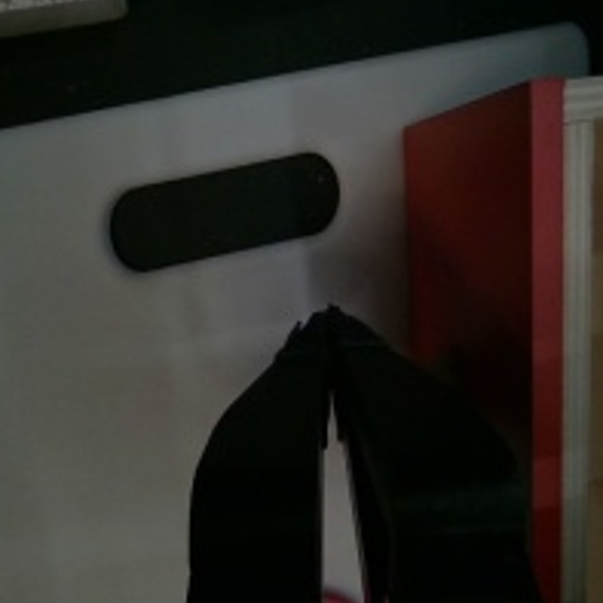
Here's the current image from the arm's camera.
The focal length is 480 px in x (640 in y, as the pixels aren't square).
i need the depth for the spot at (65, 74)
(Unit: cm) Use a full sentence.
Answer:
From where the picture was taken, the spot at (65, 74) is about 17.2 cm away.
distance from camera to the spot at (387, 310) in cm? Use a full sentence.
Answer:
Looking through the camera, the spot at (387, 310) is about 19.3 cm away.
Distance of the spot at (371, 191) from the lens in cm? Use a full sentence.
Answer:
The distance from the camera to the spot at (371, 191) is 18.6 cm.
Give me the range from the camera to the spot at (277, 29). (Unit: cm) Use a full sentence.
Answer:
Along the camera's viewing axis, the spot at (277, 29) is 17.8 cm out.
Estimate the camera's range to the spot at (185, 151). (Unit: cm) Use a full sentence.
Answer:
The camera sees the spot at (185, 151) at a depth of 17.8 cm.
